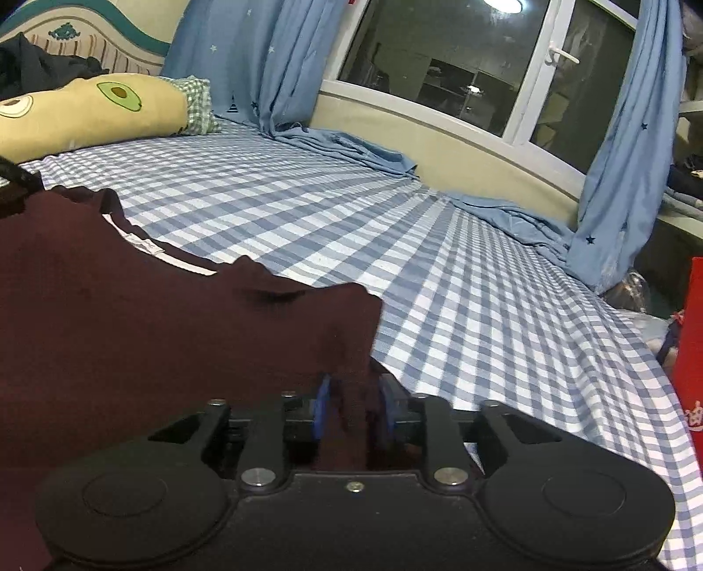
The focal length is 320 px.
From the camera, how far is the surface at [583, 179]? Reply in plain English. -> Measured from the camera, the surface at [583, 179] is 100.4 centimetres away.
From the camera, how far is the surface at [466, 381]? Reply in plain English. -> Measured from the camera, the surface at [466, 381] is 25.2 centimetres away.
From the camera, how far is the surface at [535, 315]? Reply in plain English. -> Measured from the camera, the surface at [535, 315] is 43.6 centimetres away.
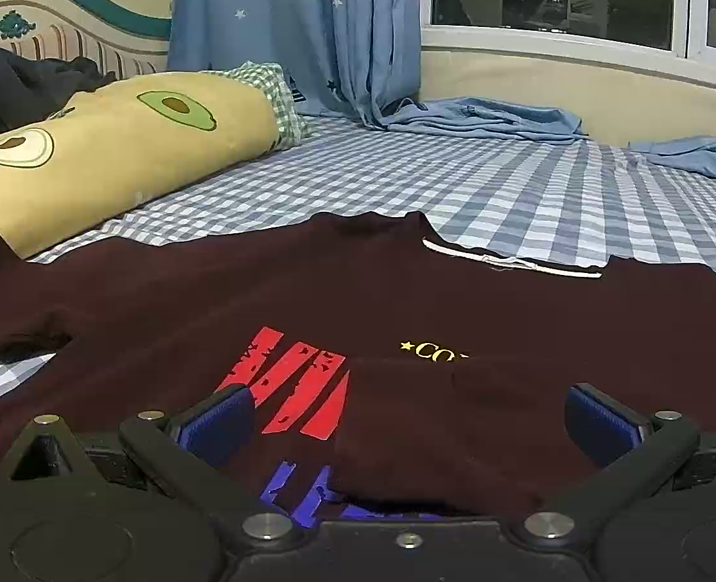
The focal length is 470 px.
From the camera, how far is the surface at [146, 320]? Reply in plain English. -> Measured from the camera, the surface at [146, 320] is 32.2 centimetres away.
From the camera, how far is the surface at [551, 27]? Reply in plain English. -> Measured from the camera, the surface at [551, 27] is 119.6 centimetres away.
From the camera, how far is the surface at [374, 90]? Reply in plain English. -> Measured from the camera, the surface at [374, 90] is 117.7 centimetres away.
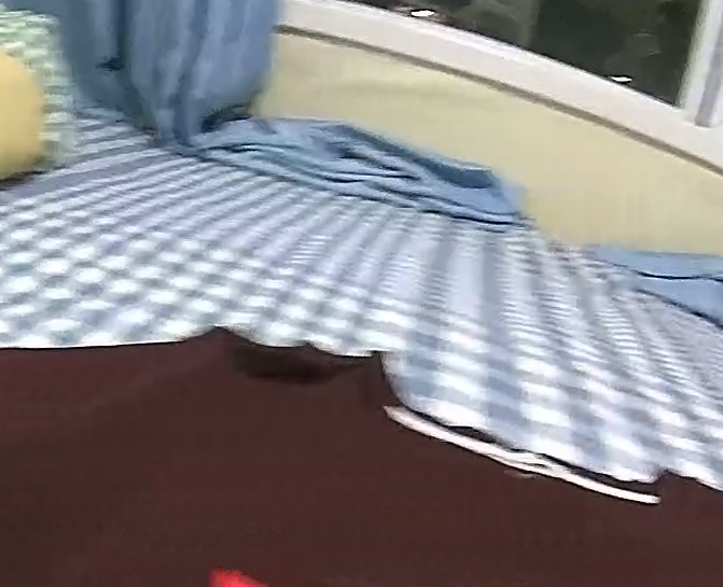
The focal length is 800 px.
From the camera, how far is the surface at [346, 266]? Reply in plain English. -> Measured from the camera, the surface at [346, 266] is 77.9 centimetres away.
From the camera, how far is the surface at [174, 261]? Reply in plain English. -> Measured from the camera, the surface at [174, 261] is 64.9 centimetres away.
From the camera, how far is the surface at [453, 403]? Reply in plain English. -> Measured from the camera, the surface at [453, 403] is 51.7 centimetres away.
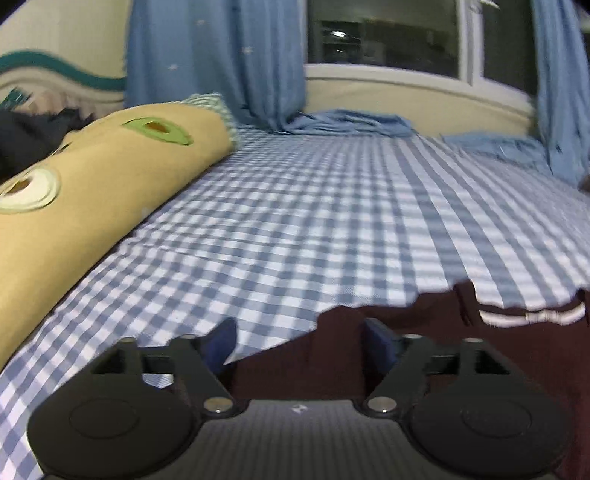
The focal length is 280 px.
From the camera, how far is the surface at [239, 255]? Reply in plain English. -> Measured from the camera, the surface at [239, 255] is 30.1 centimetres away.
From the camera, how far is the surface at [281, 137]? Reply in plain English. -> Measured from the camera, the surface at [281, 137] is 98.5 centimetres away.
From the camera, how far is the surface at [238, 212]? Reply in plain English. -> Measured from the camera, the surface at [238, 212] is 40.5 centimetres away.
